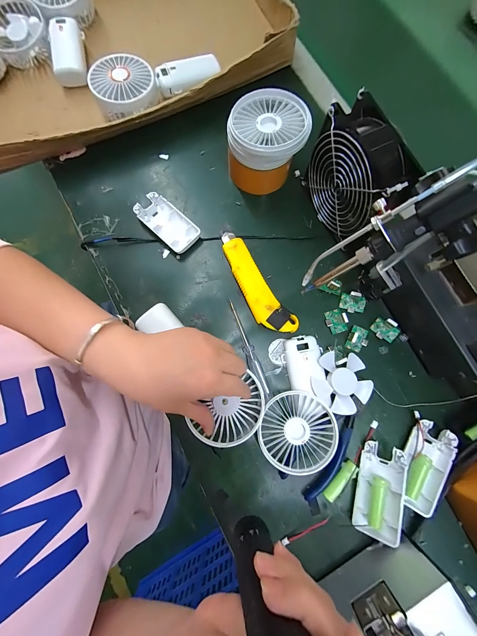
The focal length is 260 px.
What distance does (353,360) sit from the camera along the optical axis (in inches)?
12.19

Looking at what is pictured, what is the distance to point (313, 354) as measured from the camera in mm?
312

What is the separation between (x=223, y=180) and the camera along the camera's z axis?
369 millimetres

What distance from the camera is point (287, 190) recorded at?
0.37 metres

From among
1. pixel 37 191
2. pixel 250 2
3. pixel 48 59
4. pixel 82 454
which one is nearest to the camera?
pixel 82 454

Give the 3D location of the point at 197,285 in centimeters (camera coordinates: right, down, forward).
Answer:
(-5.4, -4.3, 34.2)

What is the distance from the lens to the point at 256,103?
305mm

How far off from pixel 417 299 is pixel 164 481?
42.9cm

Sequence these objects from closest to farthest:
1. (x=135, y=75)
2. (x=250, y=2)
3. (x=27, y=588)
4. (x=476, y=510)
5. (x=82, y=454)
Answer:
1. (x=27, y=588)
2. (x=82, y=454)
3. (x=476, y=510)
4. (x=135, y=75)
5. (x=250, y=2)

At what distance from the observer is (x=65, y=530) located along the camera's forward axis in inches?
7.67

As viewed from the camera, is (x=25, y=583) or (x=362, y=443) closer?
(x=25, y=583)

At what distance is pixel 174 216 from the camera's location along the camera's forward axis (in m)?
0.35

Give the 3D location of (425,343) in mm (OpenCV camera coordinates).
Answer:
(226, 30, 309)

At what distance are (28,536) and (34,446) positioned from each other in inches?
2.29

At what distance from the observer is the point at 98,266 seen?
1.136 ft

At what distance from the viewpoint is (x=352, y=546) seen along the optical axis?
288 millimetres

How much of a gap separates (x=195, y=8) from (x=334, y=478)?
83.2cm

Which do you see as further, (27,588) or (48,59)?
(48,59)

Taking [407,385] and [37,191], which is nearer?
[407,385]

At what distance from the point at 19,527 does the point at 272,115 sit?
17.33 inches

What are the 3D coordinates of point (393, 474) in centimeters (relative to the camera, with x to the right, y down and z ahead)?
(17.3, 17.4, 28.5)

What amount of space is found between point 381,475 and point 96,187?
0.53 m

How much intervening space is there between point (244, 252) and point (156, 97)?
10.13 inches
